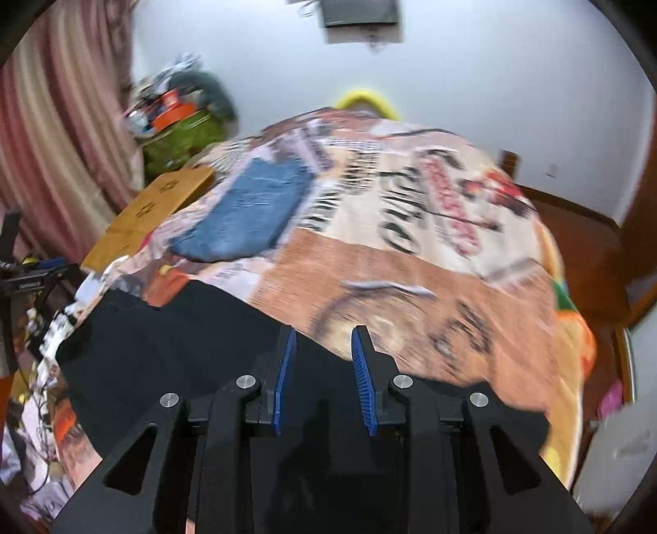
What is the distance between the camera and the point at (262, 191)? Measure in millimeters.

About 538 mm from the camera.

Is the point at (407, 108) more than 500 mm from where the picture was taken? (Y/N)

Y.

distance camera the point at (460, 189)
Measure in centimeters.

The depth is 41.5 cm.

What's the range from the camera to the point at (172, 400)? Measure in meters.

About 0.062 m from the camera.

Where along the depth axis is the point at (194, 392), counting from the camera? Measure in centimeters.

That's 20.5 cm.

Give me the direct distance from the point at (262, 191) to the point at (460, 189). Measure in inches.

Roughly 16.4 in.

